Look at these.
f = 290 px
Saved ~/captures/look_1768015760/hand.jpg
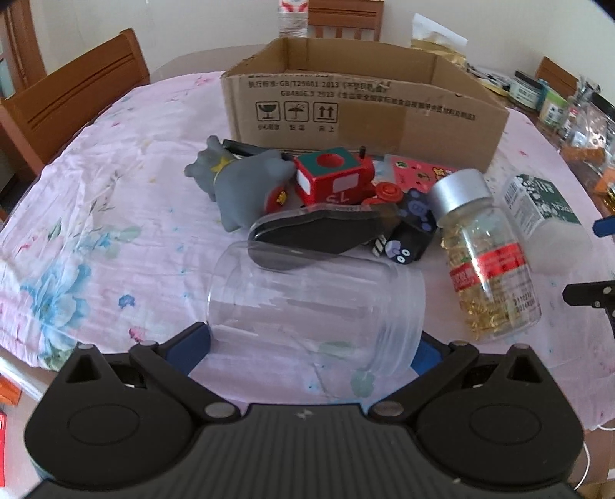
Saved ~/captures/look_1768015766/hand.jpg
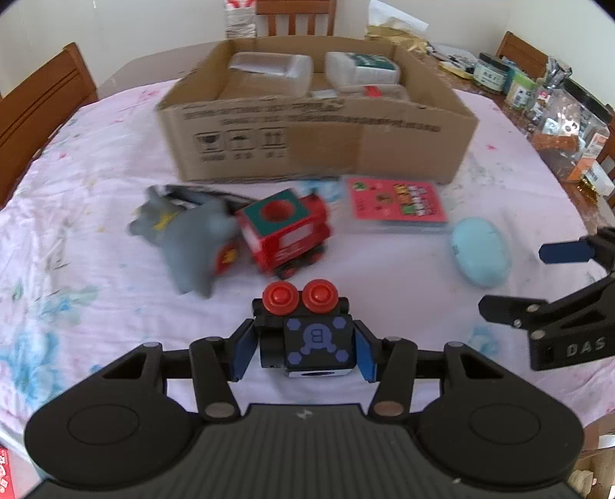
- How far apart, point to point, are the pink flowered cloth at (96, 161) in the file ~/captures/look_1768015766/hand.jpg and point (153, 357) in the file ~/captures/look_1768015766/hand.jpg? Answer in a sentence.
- It's about 29.0 centimetres.
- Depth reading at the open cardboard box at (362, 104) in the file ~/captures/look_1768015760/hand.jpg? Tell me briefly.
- Maybe 20.0 centimetres.
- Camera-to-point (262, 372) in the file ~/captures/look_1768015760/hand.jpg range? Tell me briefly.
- Around 13.6 centimetres.
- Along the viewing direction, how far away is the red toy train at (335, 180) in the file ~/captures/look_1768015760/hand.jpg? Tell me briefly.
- Roughly 15.9 centimetres from the viewpoint.
